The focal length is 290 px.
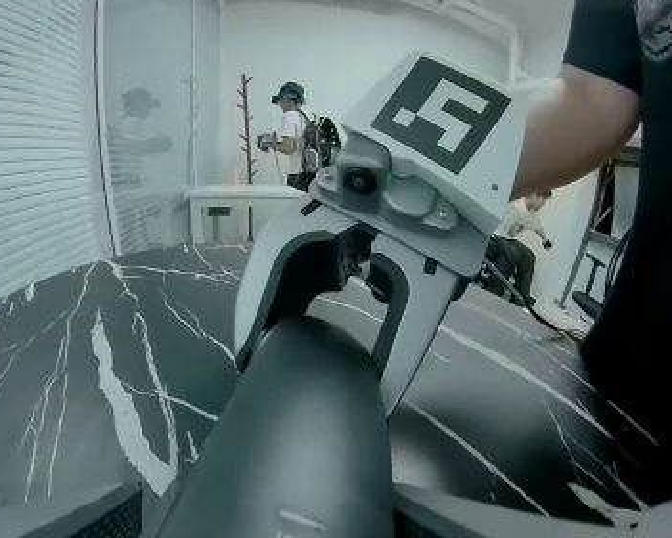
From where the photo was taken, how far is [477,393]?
8.59 inches

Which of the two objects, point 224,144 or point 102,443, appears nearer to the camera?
point 102,443

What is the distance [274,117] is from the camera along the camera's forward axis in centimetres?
266.9

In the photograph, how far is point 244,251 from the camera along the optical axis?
521 millimetres

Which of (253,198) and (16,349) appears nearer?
(16,349)

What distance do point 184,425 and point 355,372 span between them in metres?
0.104

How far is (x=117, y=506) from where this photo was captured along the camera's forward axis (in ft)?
0.153

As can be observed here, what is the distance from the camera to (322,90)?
2798mm

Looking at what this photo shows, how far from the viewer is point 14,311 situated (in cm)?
21.2

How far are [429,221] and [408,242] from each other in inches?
0.62

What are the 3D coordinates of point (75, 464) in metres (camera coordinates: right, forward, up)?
(-0.129, 0.083, -0.094)

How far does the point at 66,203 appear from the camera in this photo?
475 millimetres

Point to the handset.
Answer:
(282, 494)

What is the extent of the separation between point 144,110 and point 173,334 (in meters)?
1.012

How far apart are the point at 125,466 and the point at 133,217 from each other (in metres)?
0.905

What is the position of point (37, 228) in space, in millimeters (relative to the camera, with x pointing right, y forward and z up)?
(-545, 378, 121)

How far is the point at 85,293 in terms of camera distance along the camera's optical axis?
0.279 metres

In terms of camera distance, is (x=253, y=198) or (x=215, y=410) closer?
(x=215, y=410)
